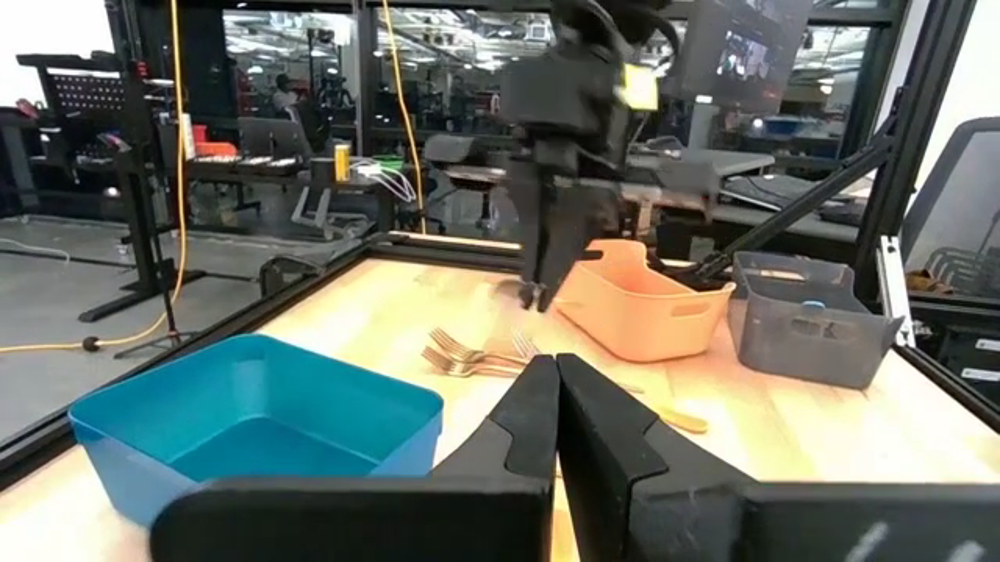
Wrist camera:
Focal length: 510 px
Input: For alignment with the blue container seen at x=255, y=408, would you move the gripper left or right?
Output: left
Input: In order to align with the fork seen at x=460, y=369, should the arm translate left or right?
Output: left
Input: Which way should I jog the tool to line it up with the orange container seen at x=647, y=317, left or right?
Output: right
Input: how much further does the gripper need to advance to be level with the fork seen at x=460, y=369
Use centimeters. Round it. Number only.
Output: 33
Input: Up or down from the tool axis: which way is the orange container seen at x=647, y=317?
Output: down
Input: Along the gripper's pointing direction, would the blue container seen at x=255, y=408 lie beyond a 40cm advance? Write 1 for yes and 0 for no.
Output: 0
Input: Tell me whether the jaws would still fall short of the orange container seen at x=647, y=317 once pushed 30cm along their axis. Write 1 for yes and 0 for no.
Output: 1
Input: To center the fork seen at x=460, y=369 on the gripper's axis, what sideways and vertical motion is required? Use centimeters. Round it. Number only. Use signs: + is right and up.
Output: -5, -18
